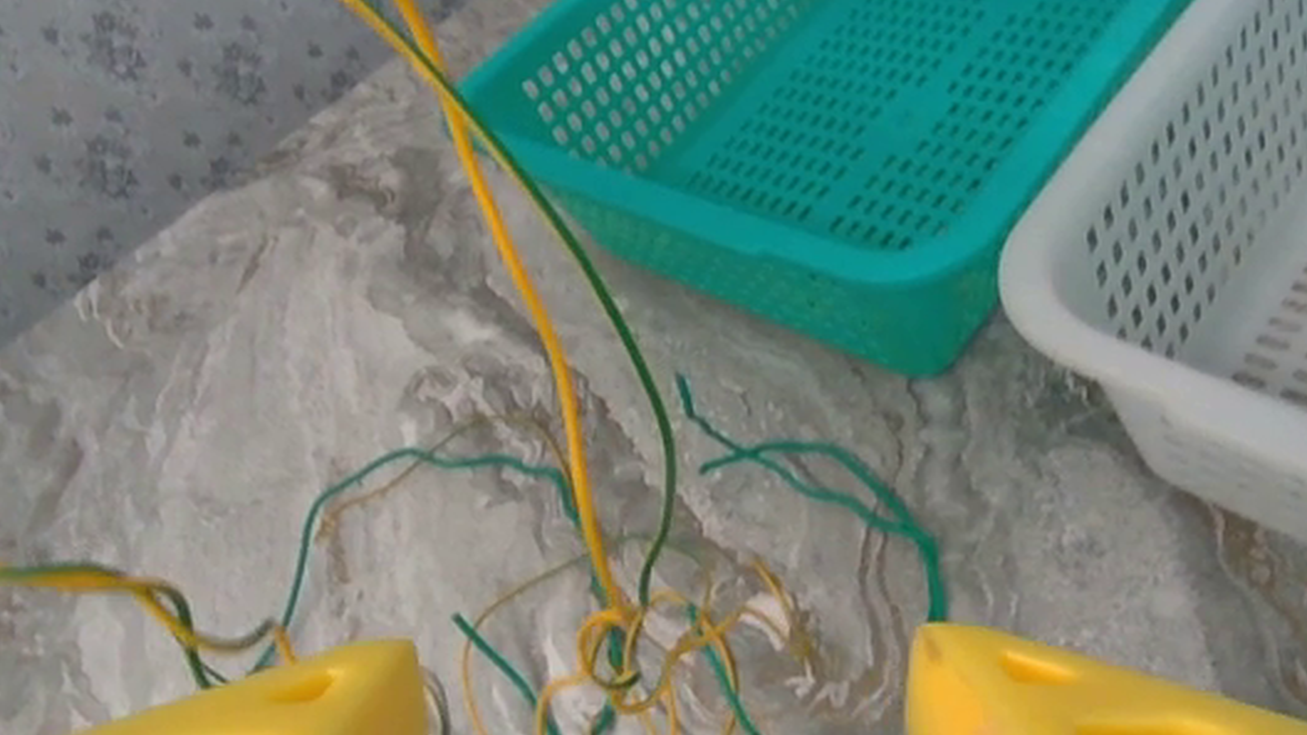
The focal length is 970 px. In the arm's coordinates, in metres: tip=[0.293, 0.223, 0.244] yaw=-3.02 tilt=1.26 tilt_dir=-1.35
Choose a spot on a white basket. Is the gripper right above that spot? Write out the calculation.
White basket: at (1231, 253)
Where the gripper would land: below the picture
Offset right in the picture: about 0.157 m
Offset up in the picture: about 0.218 m
Picture right, in the arm's axes = (cos(yaw), sin(yaw)) = (cos(-3.02), sin(-3.02)) = (-0.993, -0.121)
Picture up, in the arm's axes = (-sin(yaw), cos(yaw)) = (0.121, -0.993)
Move = offset right * picture right + offset up * picture up = 0.157 * (-0.993, -0.121) + 0.218 * (0.121, -0.993) = (-0.130, -0.235) m
New position = tip + move = (0.293, 0.223) + (-0.130, -0.235) = (0.163, -0.012) m
Length of the move = sqrt((-0.130)^2 + (-0.235)^2) = 0.269 m
Lined up (within 0.02 m)? 0.269 >= 0.02, so no
